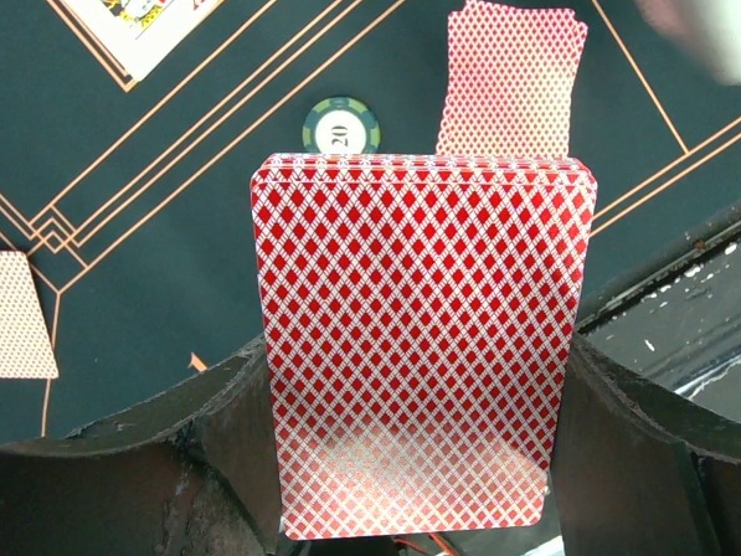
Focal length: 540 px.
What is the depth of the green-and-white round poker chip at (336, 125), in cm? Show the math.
Actual size: about 3.8 cm
Endpoints: (304, 125), (377, 125)
Apparent size = 377 - 304 = 73 px
Distance = focal length * actual size / apparent size = 540 * 3.8 / 73 = 28.1 cm
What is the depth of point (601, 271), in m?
0.305
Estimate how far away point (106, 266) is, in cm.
31.9
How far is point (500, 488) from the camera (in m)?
0.125
